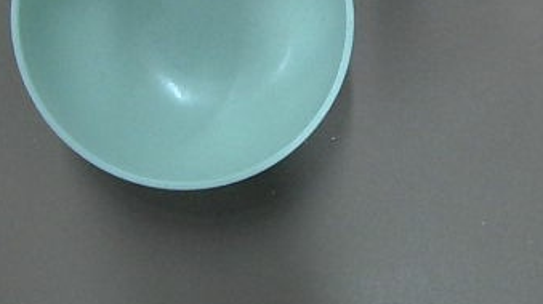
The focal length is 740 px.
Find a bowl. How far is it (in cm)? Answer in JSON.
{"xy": [181, 12], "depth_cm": 34.7}
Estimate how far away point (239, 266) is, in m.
0.353
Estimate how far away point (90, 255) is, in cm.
35.1
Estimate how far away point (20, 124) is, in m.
0.349
